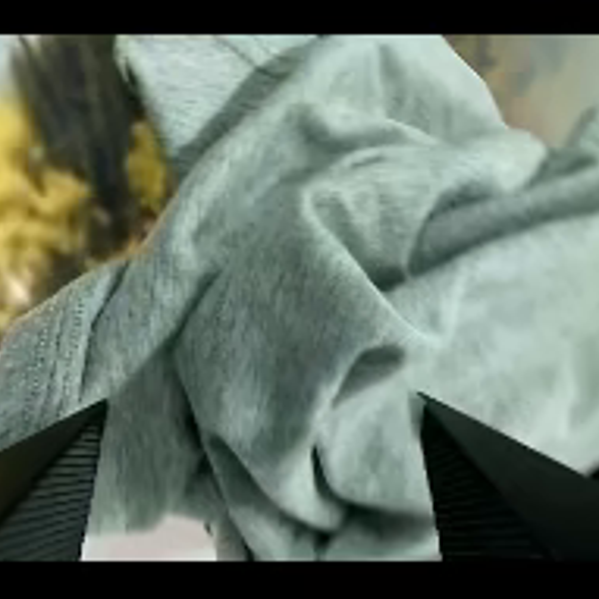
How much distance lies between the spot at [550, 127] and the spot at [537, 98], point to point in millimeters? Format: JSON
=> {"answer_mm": 37}
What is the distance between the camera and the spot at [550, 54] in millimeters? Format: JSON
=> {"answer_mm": 504}
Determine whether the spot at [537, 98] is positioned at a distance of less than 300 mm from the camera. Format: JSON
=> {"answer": false}
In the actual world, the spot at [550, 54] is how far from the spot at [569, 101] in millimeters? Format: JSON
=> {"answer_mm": 62}
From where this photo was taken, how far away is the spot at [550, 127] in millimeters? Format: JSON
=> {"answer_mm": 535}
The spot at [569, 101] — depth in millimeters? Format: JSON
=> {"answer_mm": 555}
